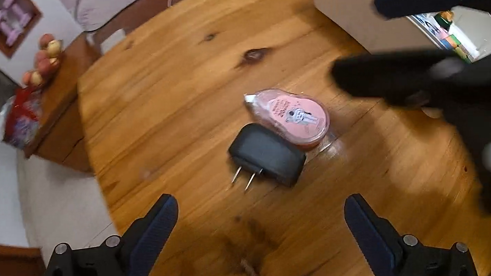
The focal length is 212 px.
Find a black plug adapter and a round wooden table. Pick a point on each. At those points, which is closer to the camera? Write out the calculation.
Black plug adapter: pixel (267, 159), depth ≈ 15.9 cm
Round wooden table: pixel (176, 99), depth ≈ 21.3 cm
Depths: 15.9 < 21.3
Closer to the camera: black plug adapter
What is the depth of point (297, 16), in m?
0.245
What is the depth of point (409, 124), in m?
0.183
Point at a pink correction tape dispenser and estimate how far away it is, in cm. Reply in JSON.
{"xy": [293, 117], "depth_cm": 17.6}
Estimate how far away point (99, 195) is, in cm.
84.8
